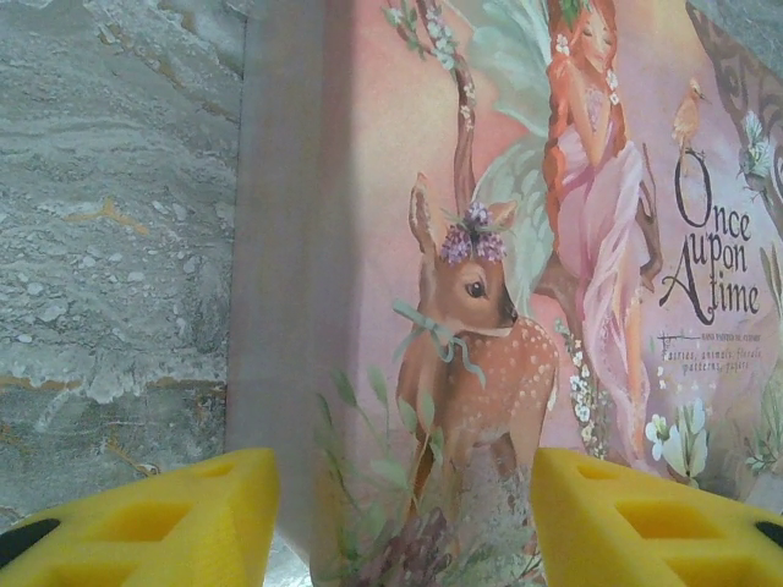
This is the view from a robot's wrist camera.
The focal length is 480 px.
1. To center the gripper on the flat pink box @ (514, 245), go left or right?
My answer: right.
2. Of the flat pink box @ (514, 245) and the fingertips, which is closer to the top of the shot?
The flat pink box @ (514, 245) is closer to the top edge than the fingertips.
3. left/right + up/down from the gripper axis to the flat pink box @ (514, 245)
You'd move 1.0 inches to the right and 1.4 inches up.
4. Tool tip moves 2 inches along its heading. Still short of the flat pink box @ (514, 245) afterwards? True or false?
False
